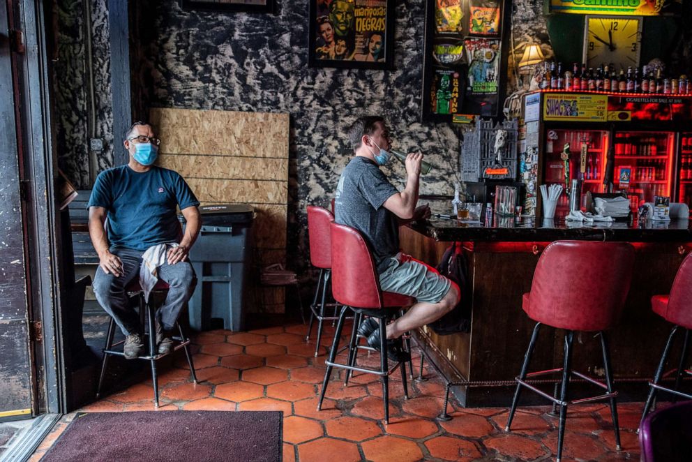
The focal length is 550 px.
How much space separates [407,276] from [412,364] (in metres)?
1.15

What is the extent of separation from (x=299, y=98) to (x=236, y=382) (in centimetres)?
305

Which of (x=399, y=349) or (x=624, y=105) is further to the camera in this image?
(x=624, y=105)

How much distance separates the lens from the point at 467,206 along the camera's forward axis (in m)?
4.34

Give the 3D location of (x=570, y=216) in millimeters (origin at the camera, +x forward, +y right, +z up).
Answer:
(3672, 1506, 96)

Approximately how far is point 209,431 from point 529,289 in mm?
1903

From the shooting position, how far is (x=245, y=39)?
17.7ft

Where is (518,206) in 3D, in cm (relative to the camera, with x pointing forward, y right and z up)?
(490, 155, 22)

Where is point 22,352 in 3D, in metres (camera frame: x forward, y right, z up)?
(2.89, -1.71, -0.64)

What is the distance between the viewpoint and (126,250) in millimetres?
3404

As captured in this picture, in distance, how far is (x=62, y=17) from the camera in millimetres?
4793

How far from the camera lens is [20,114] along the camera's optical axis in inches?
110

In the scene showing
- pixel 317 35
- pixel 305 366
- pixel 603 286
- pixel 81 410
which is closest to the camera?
pixel 603 286

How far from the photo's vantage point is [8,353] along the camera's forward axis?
2.88 metres

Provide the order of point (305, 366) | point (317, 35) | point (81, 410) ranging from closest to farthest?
point (81, 410) < point (305, 366) < point (317, 35)

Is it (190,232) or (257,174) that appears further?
(257,174)

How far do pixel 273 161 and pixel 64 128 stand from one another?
6.18 feet

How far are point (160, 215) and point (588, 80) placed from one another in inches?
177

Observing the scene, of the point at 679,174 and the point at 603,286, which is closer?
the point at 603,286

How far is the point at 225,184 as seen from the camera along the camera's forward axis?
541 centimetres

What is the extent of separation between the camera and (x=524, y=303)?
9.40 feet

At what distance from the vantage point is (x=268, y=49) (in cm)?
541

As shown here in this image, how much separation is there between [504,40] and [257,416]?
4535mm
